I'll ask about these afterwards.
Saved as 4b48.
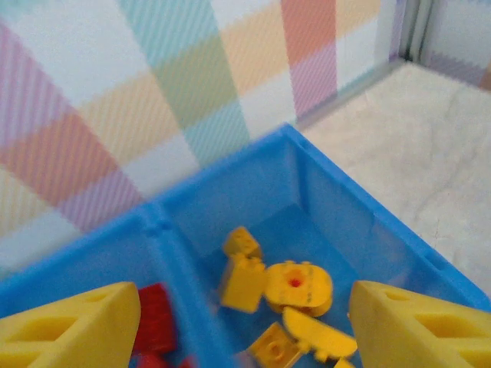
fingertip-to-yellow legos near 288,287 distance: 19.0 centimeters
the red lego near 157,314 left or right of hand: Left
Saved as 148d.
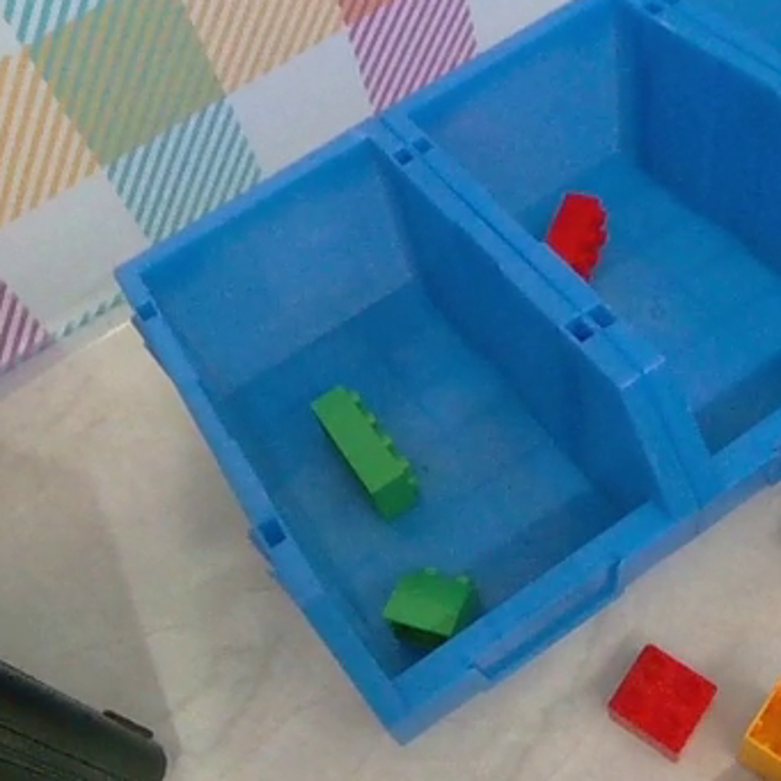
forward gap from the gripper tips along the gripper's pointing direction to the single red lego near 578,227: 39.6 centimeters
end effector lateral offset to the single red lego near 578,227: Right by 10.3 centimeters
